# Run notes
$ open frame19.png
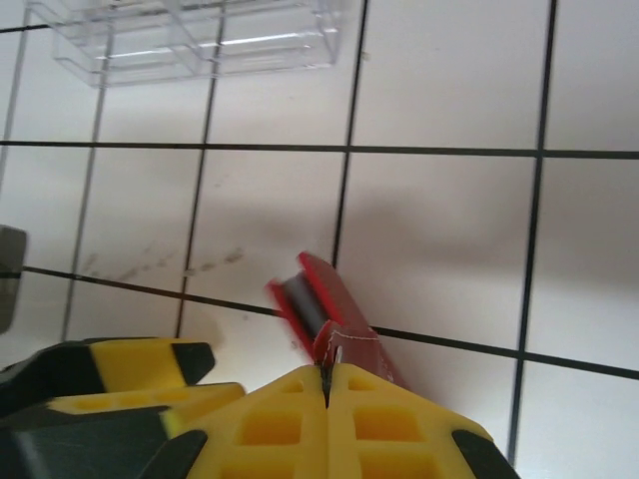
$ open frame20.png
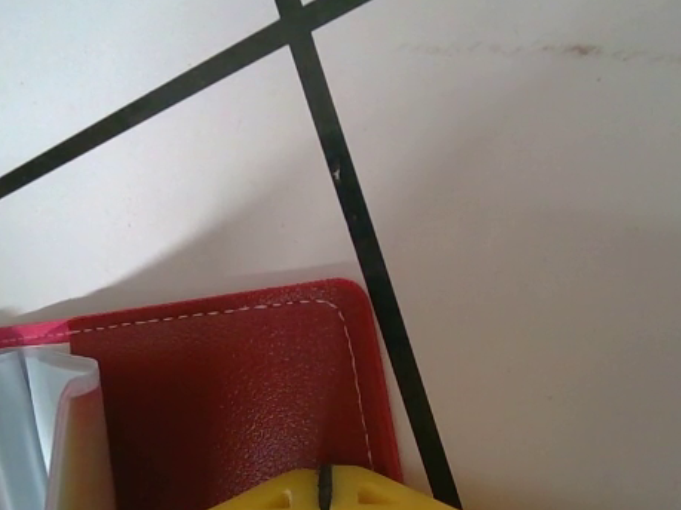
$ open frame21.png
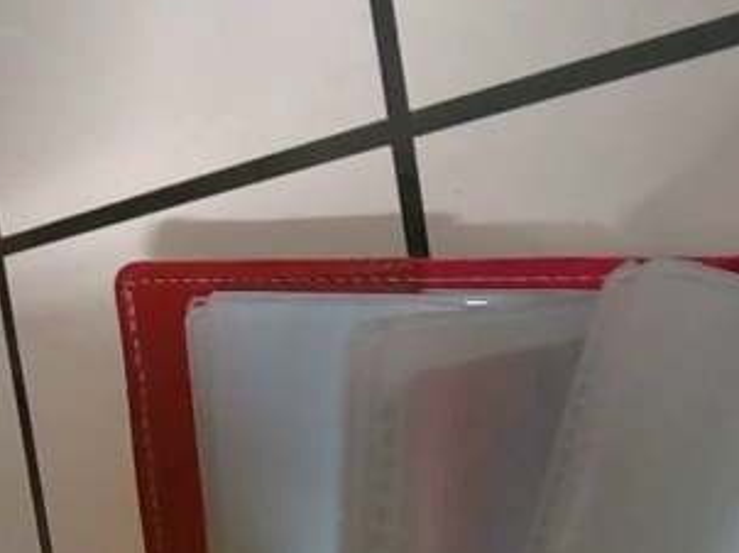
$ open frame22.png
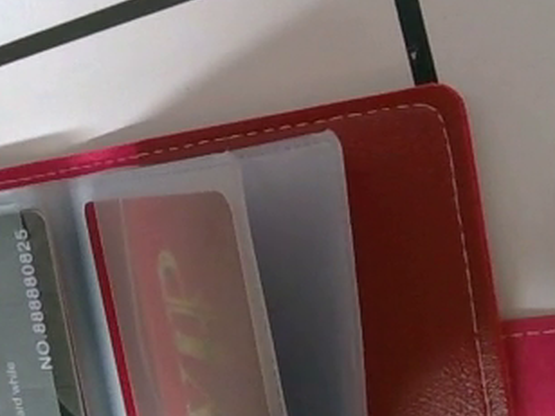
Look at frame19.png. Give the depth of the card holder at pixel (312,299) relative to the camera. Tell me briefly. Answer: Roughly 6.6 in.
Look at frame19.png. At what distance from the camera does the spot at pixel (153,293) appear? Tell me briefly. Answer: That's 10.5 in.
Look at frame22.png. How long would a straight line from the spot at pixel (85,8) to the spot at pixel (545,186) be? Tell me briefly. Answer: The distance is about 3.6 in.
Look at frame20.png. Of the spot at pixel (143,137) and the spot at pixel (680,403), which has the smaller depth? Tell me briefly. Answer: It looks like the spot at pixel (680,403) is nearer.
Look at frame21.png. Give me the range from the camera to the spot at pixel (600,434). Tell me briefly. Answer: That's 3.8 in.
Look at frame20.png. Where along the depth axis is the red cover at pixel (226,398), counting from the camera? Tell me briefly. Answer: Around 3.9 in.
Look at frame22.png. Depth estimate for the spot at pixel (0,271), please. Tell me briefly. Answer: The depth is 5.3 in.
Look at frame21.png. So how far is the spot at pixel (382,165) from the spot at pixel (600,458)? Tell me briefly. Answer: Roughly 2.7 in.
